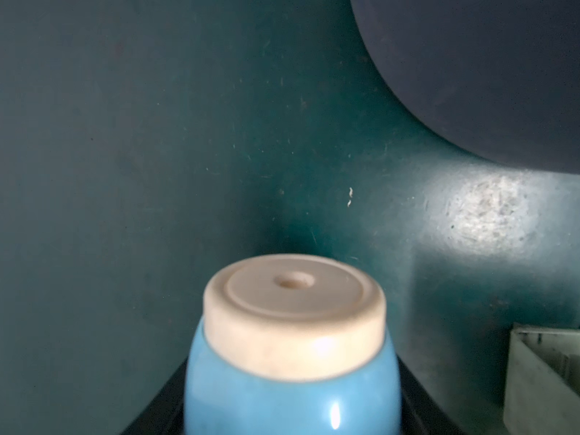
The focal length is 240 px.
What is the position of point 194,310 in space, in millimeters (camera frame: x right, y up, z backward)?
(-56, -51, -144)

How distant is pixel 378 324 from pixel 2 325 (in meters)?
0.241

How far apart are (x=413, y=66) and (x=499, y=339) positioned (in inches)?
5.16

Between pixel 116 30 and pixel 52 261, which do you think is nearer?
pixel 116 30

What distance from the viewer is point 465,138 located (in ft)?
0.350

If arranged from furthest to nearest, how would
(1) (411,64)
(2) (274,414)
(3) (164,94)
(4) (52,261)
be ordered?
(4) (52,261), (3) (164,94), (1) (411,64), (2) (274,414)

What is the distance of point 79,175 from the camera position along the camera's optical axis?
0.453 feet

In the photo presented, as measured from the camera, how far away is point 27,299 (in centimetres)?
15.8

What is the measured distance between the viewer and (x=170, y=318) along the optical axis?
0.146 metres

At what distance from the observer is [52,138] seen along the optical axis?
13.6cm

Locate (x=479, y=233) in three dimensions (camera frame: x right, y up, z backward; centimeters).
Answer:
(9.0, -0.7, -11.7)

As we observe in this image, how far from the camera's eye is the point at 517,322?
12.2 centimetres

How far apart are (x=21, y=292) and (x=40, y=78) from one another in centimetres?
12.5

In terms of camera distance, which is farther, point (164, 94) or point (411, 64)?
point (164, 94)

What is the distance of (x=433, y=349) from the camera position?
130mm

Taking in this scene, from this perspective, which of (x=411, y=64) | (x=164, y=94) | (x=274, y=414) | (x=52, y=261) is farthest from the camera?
(x=52, y=261)

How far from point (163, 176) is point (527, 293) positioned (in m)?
0.192

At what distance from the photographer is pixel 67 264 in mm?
149

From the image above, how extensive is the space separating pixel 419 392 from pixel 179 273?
0.405 ft

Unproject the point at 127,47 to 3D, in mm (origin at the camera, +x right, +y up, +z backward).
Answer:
(-83, 82, -122)

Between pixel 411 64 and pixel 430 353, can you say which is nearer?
pixel 411 64

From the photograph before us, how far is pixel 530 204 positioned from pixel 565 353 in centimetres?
7.0

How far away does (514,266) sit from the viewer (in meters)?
0.117
